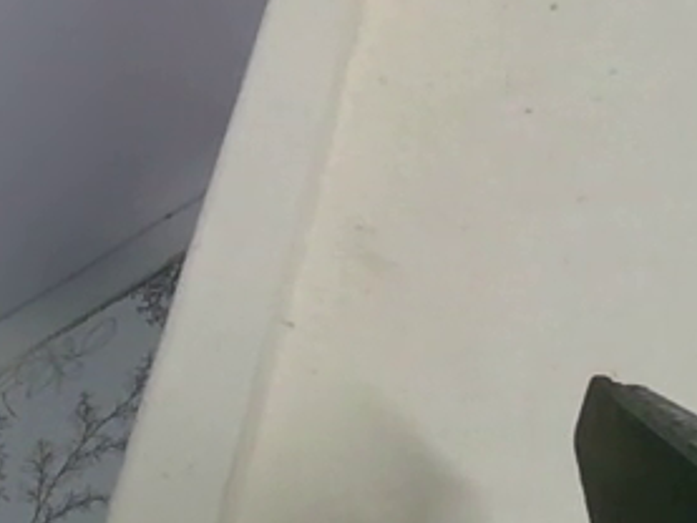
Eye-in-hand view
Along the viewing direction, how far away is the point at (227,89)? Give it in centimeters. 46.2 cm
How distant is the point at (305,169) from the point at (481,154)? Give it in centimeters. 5.9 cm
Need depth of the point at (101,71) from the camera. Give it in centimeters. 39.1 cm
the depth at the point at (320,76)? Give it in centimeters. 18.4 cm
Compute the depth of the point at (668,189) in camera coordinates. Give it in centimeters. 22.5 cm
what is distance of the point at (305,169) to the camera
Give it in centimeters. 17.4 cm
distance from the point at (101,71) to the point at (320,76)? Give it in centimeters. 22.8 cm
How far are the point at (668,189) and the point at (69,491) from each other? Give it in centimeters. 28.3 cm
